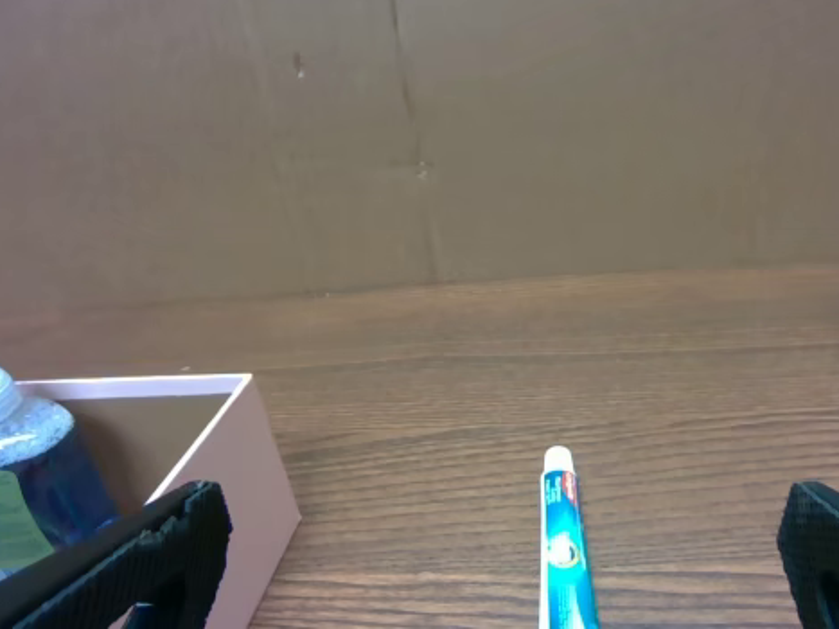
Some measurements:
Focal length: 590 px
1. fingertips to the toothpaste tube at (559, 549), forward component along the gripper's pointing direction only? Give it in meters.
Approx. 0.142 m
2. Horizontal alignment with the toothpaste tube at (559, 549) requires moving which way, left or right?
Right
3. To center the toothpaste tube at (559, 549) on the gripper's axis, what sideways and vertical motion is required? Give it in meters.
0.031 m right, 0.161 m down
